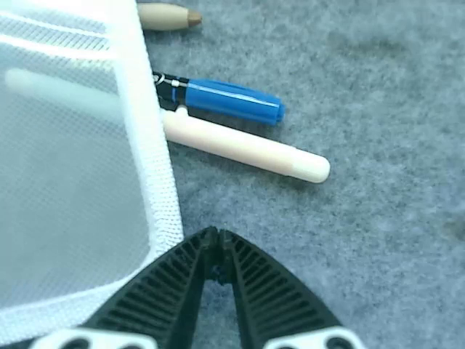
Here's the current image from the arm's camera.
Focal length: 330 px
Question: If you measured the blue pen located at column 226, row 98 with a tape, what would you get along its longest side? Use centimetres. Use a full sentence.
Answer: The physical length of the blue pen located at column 226, row 98 comes to roughly 5.3 centimeters.

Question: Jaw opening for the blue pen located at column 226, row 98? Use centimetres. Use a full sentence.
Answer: The width across the blue pen located at column 226, row 98 works out to 1.3 centimeters.

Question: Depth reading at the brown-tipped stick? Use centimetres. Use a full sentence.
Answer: In camera coordinates, the brown-tipped stick has a depth of 14.1 centimeters.

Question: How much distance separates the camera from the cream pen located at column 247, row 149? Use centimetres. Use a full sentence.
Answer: In this image, the depth of the cream pen located at column 247, row 149 is roughly 13.1 centimeters.

